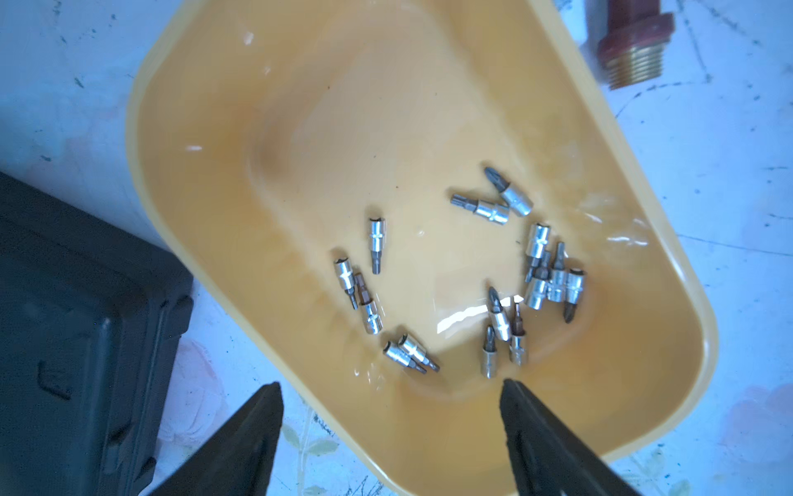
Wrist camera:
(1) How far is the black tool case at 97,304 laterally from where the fingertips are? Give it in inches.
Solution: left by 5.8 in
